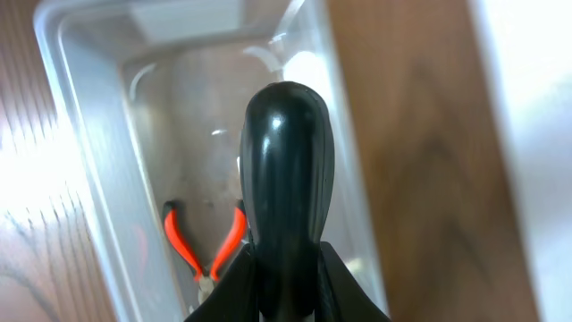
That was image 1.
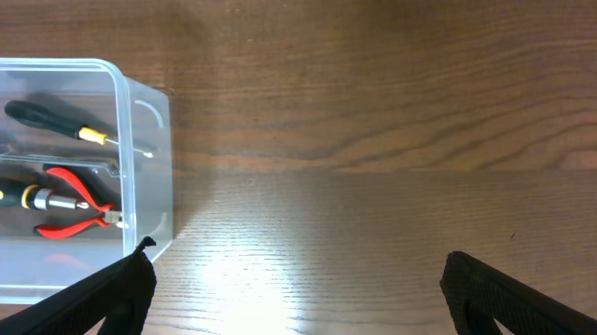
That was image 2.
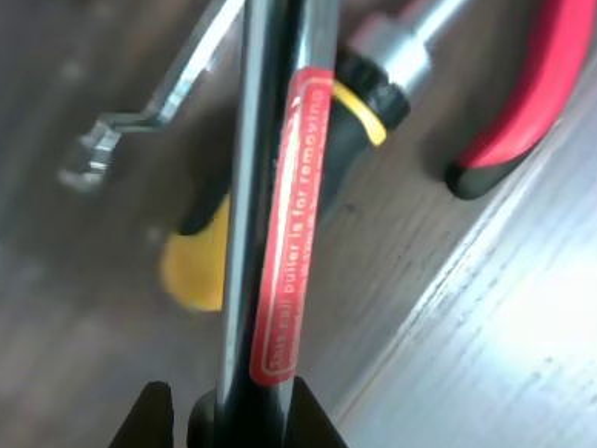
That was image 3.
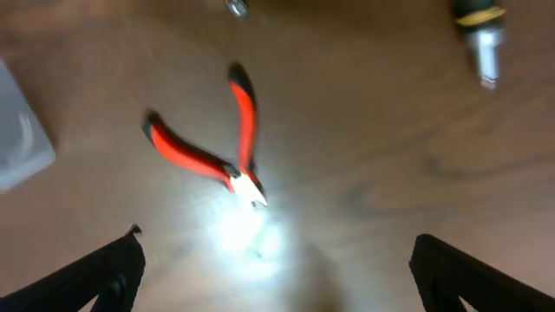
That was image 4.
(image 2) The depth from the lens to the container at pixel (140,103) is 0.269 metres.
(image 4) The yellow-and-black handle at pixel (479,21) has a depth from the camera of 0.190 metres.
